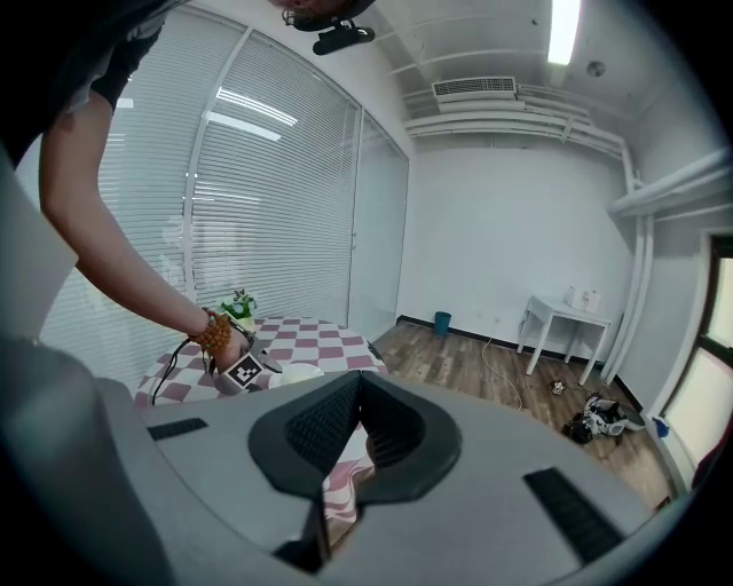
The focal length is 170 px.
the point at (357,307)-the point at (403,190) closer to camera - the point at (357,307)
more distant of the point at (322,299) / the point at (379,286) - the point at (379,286)
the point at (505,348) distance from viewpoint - 187 centimeters
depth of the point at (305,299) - 111 centimeters
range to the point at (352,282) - 149 centimeters
